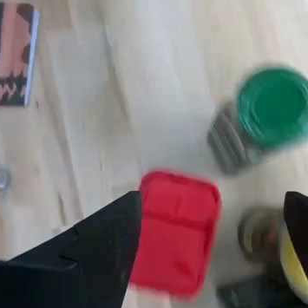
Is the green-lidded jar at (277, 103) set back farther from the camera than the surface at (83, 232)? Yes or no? yes
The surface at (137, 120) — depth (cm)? 25.3 cm
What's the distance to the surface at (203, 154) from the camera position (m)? 0.242 m
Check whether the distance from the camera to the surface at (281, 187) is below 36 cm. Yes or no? yes
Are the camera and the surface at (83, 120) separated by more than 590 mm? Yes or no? no
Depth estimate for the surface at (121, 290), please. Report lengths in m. 0.084 m
